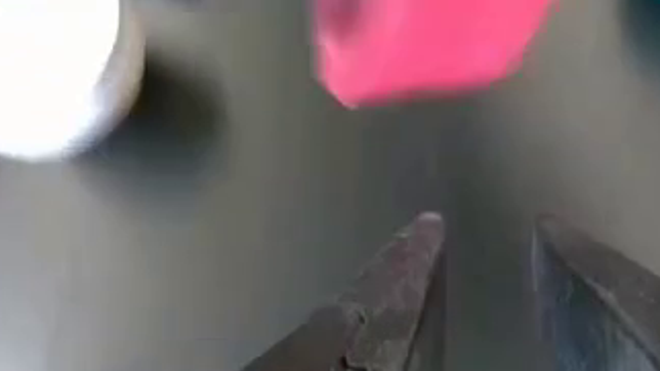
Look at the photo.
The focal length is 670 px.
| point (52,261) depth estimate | 53 cm. |
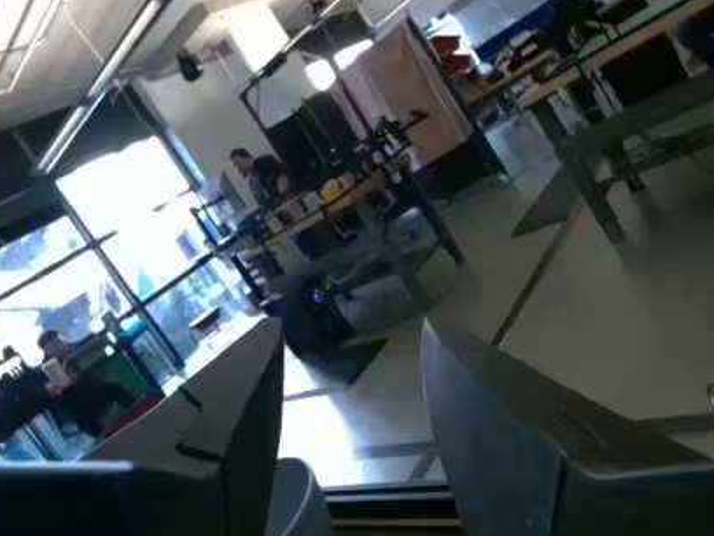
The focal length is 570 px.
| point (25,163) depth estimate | 449 cm. |
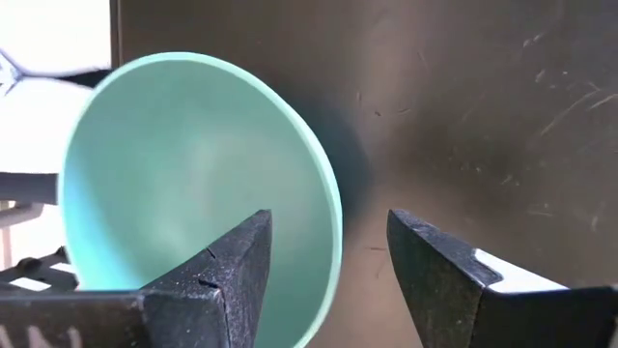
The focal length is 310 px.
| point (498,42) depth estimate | 15 cm. |
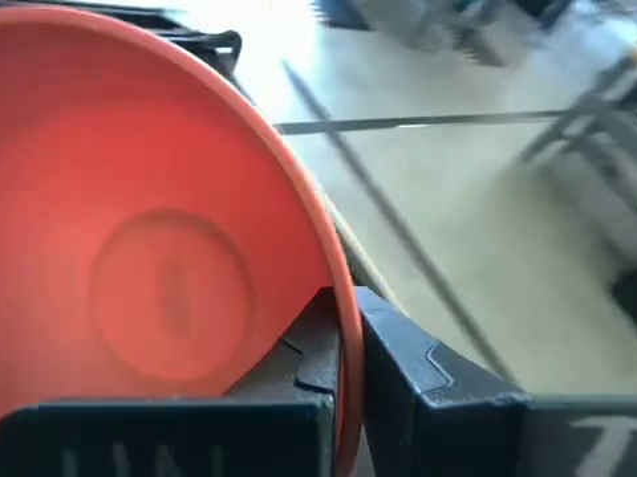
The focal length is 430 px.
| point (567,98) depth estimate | 383 cm. |
